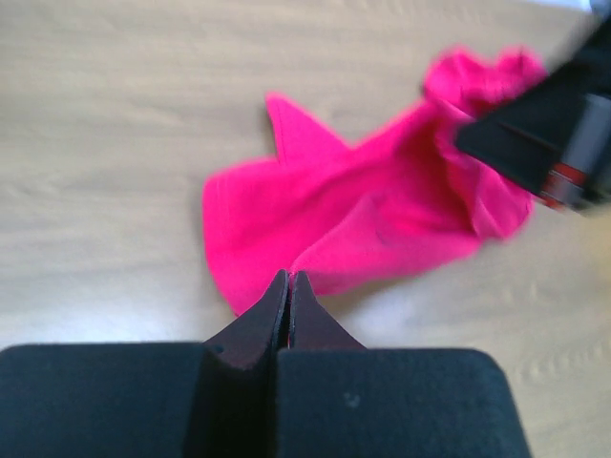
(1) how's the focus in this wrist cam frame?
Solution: soft and a bit blurry overall
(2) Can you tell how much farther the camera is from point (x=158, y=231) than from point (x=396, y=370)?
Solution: 10.0 in
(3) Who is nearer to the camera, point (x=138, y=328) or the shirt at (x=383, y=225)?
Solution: Point (x=138, y=328)
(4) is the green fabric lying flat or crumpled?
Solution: The fabric is bright pink, not green, and it's crumpled.
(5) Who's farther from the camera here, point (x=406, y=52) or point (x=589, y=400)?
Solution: Point (x=406, y=52)
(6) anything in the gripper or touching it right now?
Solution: The fingertips look to be at the edge of the bright pink fabric, but a firm grip isn't clear from this view.
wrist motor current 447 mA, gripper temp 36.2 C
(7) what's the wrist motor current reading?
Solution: 447 mA
